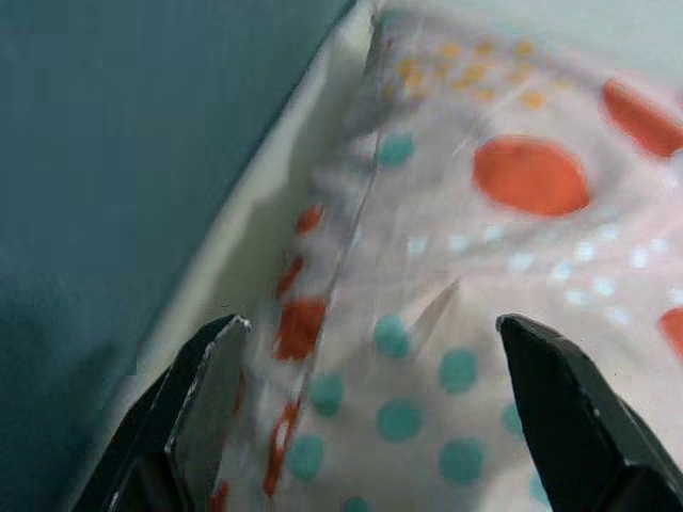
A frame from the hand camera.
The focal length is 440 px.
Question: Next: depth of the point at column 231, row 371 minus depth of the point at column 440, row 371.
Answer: roughly -46 mm

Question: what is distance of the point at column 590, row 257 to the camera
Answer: roughly 181 mm

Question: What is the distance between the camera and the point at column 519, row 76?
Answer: roughly 272 mm

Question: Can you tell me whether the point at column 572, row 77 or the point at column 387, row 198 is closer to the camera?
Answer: the point at column 387, row 198

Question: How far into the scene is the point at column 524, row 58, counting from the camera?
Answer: roughly 288 mm

